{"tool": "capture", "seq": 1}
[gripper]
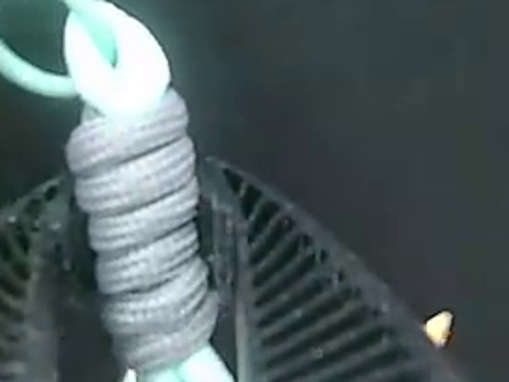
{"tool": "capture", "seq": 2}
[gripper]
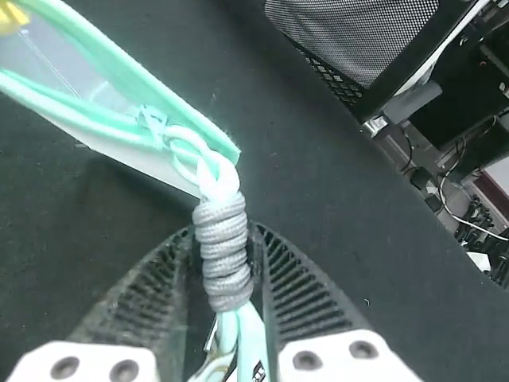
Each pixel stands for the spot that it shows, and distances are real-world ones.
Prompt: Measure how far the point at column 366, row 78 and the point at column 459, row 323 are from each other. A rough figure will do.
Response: About 39 cm

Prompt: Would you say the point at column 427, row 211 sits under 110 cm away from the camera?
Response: Yes

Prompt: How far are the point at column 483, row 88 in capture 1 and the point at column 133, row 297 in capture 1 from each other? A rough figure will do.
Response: About 25 cm

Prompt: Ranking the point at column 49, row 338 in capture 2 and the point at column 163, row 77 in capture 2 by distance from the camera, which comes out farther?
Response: The point at column 163, row 77 in capture 2

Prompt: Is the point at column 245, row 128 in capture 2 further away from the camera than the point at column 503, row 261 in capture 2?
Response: No

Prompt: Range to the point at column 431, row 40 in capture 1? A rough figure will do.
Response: About 34 cm

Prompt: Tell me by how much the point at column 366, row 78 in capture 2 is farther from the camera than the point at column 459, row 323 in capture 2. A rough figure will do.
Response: About 21 cm

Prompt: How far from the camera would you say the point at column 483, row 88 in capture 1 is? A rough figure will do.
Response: About 34 cm

